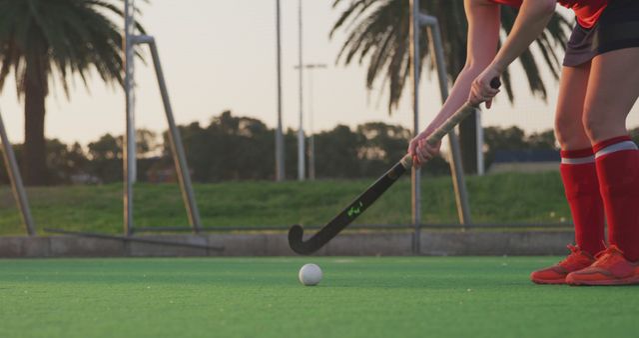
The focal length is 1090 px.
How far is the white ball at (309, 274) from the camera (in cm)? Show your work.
Edge pixels: (298, 274), (322, 274)
Real size ≈ 10.9 cm
Apparent size = 322 - 298 = 24 px
Distance from the camera = focal length × real size / apparent size = 1090 × 10.9 / 24 = 495.0 cm
